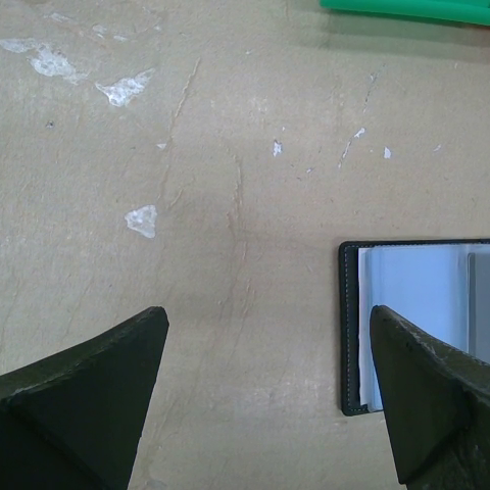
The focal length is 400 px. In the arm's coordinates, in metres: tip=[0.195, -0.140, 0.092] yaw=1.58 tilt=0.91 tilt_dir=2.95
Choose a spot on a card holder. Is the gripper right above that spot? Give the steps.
Card holder: at (484, 313)
Spot straight below the gripper: (237, 299)
Error right in the image: about 0.158 m
Error up in the image: about -0.011 m
Image right, in the arm's axes = (cos(yaw), sin(yaw)) = (cos(1.58), sin(1.58)) = (-0.009, 1.000)
Image up, in the arm's axes = (-sin(yaw), cos(yaw)) = (-1.000, -0.009)
Move = error right * image right + error up * image up = 0.158 * (-0.009, 1.000) + (-0.011) * (-1.000, -0.009) = (0.010, 0.158) m
Goal = tip + move = (0.195, -0.140) + (0.010, 0.158) = (0.205, 0.018) m
Length of the move = sqrt(0.010^2 + 0.158^2) = 0.158 m
Lined up (within 0.02 m)? 0.158 >= 0.02, so no
